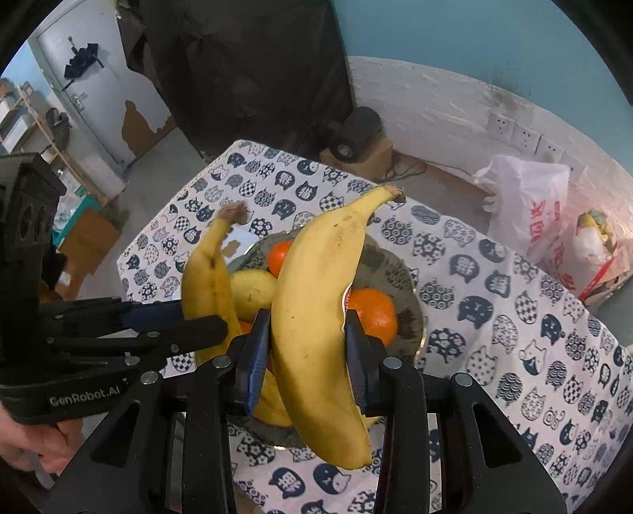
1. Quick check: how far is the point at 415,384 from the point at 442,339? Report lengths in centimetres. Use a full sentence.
The distance of the point at 415,384 from the point at 442,339 is about 18.3 centimetres.
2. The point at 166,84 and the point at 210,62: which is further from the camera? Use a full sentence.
From the camera's viewpoint, the farther of the point at 166,84 and the point at 210,62 is the point at 166,84.
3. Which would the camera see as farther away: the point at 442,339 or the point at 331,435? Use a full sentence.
Comparing the point at 331,435 and the point at 442,339, the more distant object is the point at 442,339.
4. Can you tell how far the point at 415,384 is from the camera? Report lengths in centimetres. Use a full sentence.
The point at 415,384 lies at roughly 6.3 centimetres from the camera.
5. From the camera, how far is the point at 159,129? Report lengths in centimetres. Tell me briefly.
The depth of the point at 159,129 is 186.0 centimetres.
